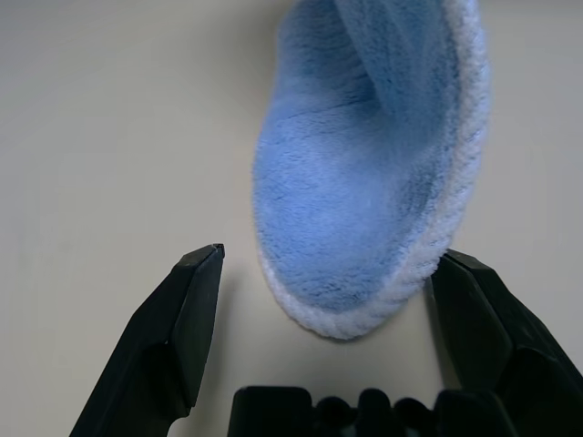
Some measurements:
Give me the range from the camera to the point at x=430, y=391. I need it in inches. 4.3 in
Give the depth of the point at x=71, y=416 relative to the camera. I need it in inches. 5.4 in
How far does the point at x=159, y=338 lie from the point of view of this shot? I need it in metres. 0.078 m
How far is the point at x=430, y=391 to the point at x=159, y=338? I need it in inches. 3.2 in
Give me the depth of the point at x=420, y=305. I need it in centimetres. 12.4 cm
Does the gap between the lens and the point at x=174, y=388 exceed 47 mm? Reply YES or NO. YES
